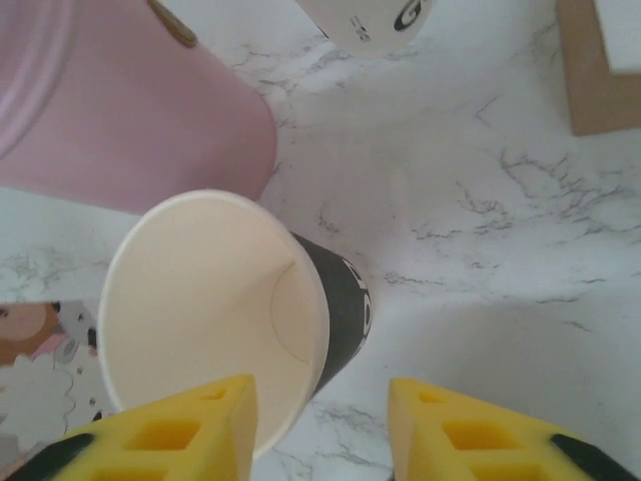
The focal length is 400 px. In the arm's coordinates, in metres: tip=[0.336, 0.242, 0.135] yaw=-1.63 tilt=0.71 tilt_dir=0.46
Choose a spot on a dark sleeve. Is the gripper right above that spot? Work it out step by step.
Dark sleeve: at (346, 302)
Where the gripper would land: (417, 345)
Offset right in the image ~ -0.016 m
Offset up in the image ~ 0.021 m
Image right, in the arm's axes = (cos(yaw), sin(yaw)) = (cos(-1.63), sin(-1.63)) = (-0.059, -0.998)
Image up, in the arm's axes = (-sin(yaw), cos(yaw)) = (0.998, -0.059)
Move = offset right * image right + offset up * image up = -0.016 * (-0.059, -0.998) + 0.021 * (0.998, -0.059) = (0.022, 0.015) m
Target = tip + move = (0.336, 0.242) + (0.022, 0.015) = (0.358, 0.257) m
Distance to move = sqrt(0.022**2 + 0.015**2) = 0.027 m
Lined up (within 0.02 m)? 0.027 >= 0.02, so no
